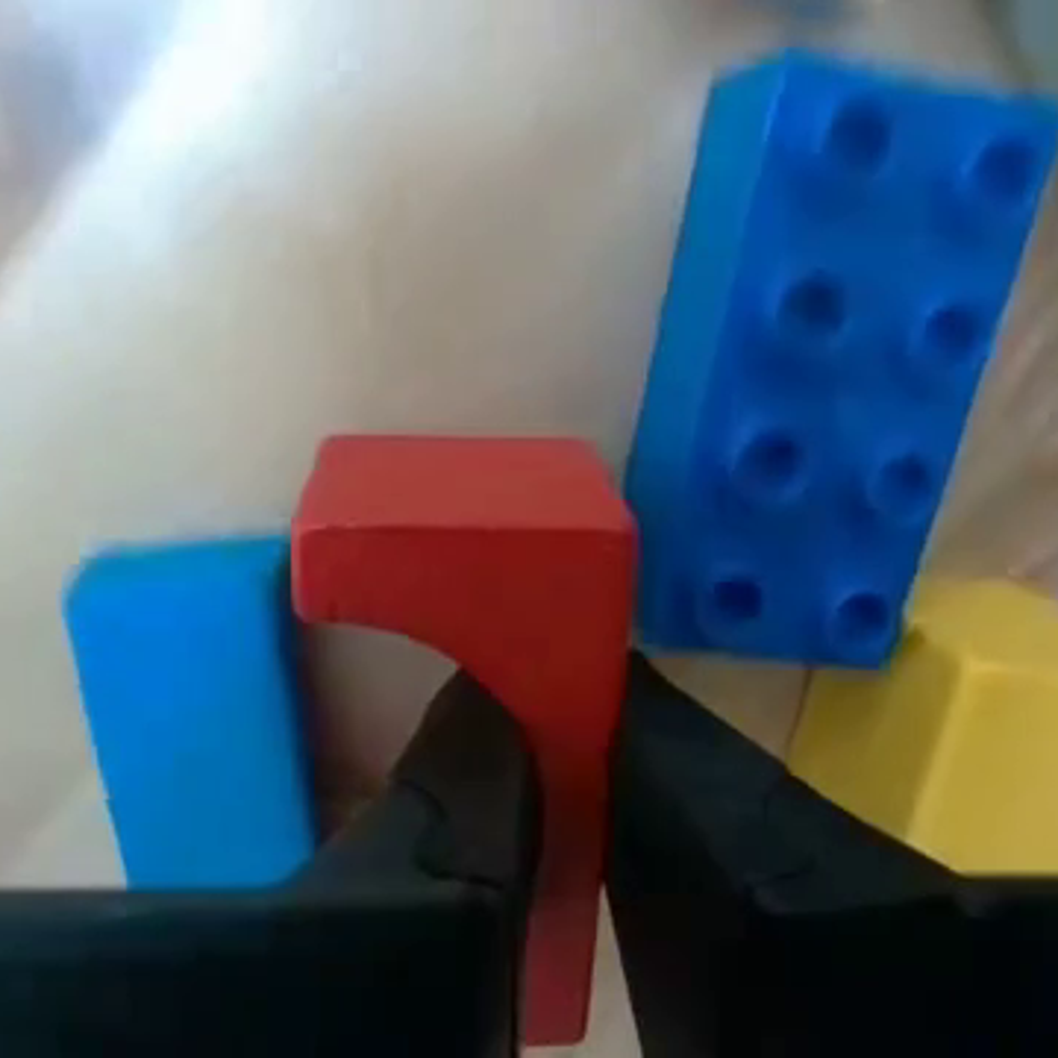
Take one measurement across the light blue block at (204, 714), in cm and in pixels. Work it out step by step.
Physical size ≈ 2.3 cm
Opposite edges: (88, 727), (305, 704)
Apparent size = √((305 − 88)² + (727 − 704)²) = 218 px
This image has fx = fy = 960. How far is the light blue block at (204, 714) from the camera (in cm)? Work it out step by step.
Depth = focal length × physical size ÷ apparent size = 960 × 2.3 ÷ 218 = 10.1 cm
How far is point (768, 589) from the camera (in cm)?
10.6
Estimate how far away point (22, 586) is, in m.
0.117
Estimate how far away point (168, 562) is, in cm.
10.7
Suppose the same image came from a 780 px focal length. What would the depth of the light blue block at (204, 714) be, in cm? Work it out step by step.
Depth = focal length × physical size ÷ apparent size = 780 × 2.3 ÷ 218 = 8.2 cm
